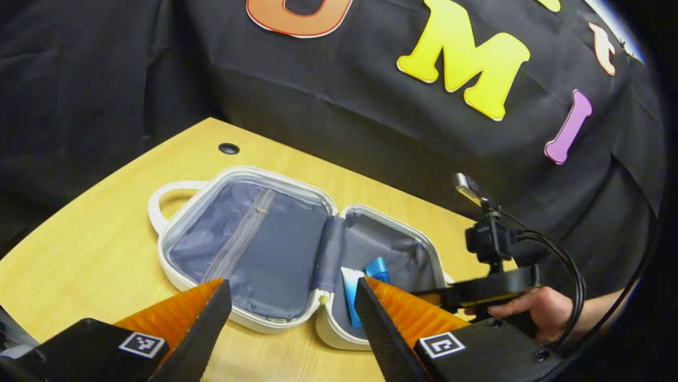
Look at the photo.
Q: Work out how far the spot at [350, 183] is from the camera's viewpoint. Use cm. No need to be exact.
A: It's roughly 65 cm from the lens.
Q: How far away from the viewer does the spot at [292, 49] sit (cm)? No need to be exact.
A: Somewhere near 52 cm.
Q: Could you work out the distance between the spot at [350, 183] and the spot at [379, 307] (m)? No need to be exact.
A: approx 0.54 m
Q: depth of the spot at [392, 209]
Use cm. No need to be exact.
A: Looks like 63 cm.
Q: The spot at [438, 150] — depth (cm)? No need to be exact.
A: Somewhere near 64 cm.
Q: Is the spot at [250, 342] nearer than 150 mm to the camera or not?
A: No
